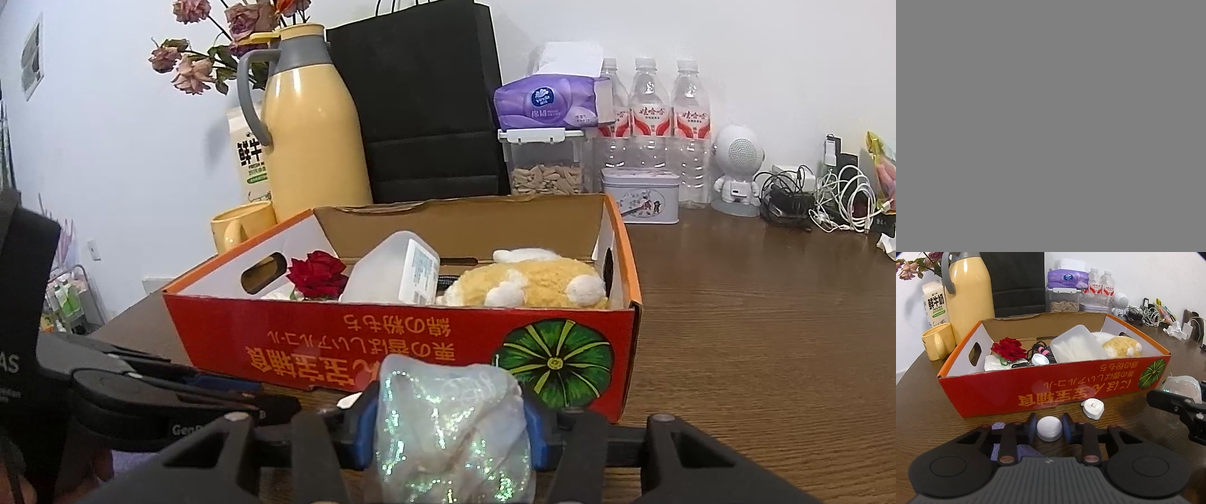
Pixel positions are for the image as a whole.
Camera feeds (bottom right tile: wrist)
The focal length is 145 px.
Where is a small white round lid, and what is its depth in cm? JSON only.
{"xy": [1049, 429], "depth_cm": 14.0}
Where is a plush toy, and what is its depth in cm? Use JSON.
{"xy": [1121, 347], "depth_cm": 19.5}
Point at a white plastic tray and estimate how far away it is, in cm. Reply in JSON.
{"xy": [1076, 345], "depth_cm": 19.4}
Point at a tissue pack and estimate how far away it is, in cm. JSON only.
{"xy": [1067, 278], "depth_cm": 38.4}
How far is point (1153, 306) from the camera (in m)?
0.55
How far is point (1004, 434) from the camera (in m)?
0.08
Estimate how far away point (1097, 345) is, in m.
0.18
